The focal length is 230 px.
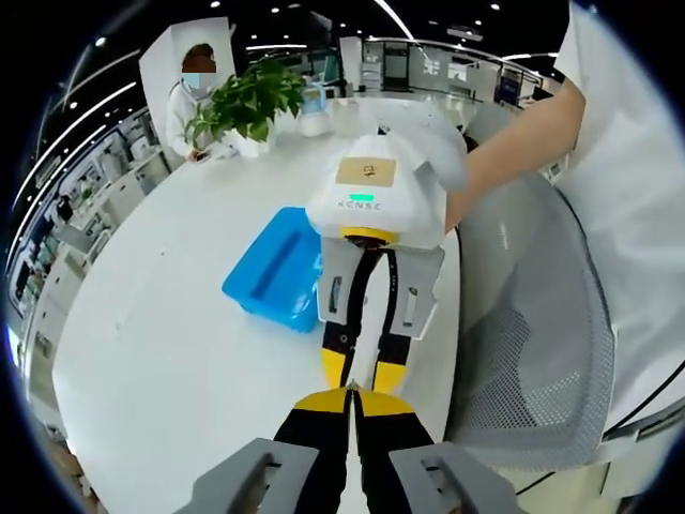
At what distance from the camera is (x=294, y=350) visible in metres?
0.25

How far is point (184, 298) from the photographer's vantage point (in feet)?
1.00

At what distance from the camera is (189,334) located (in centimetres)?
26.5

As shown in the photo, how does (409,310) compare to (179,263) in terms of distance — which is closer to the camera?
(409,310)

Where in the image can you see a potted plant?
[252,96]

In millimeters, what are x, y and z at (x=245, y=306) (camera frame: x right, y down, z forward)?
(-139, 35, 261)

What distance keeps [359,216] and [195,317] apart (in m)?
0.33

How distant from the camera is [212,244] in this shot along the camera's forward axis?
0.38 m

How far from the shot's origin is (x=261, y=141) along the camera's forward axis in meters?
0.55

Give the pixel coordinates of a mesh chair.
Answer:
[524, 354]

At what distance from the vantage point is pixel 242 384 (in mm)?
227

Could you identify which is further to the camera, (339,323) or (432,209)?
(339,323)

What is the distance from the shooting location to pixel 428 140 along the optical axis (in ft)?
0.26

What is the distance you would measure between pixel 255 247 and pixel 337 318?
188mm

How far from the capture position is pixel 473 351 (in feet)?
0.82

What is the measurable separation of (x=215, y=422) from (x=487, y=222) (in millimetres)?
503

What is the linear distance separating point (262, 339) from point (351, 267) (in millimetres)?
175

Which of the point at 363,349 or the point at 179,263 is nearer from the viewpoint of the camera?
the point at 363,349

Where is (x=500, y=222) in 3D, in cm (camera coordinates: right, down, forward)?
(23.9, -9.4, 30.7)
